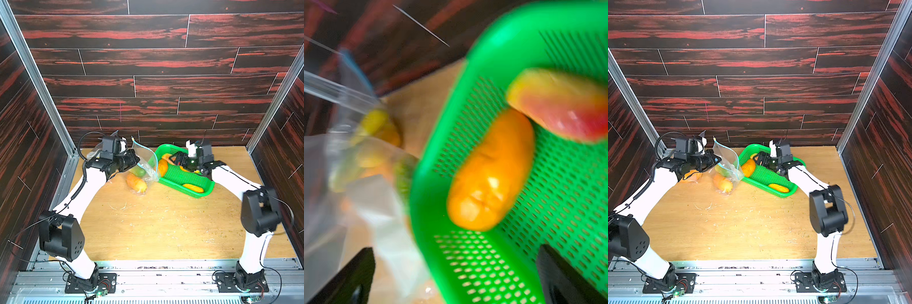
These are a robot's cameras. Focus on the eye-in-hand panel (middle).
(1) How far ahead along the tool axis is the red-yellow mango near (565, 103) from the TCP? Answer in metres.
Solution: The forward distance from the fingertips along the gripper's axis to the red-yellow mango near (565, 103) is 0.118 m.
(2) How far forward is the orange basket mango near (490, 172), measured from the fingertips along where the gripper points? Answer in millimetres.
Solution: Depth-wise, along the approach, the orange basket mango near (490, 172) lies in front of the fingers by 117 mm.
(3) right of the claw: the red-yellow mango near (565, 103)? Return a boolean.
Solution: True
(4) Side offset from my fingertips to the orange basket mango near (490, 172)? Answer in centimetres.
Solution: The lateral move that lines the hand up with the orange basket mango near (490, 172) is 4.3 cm right.
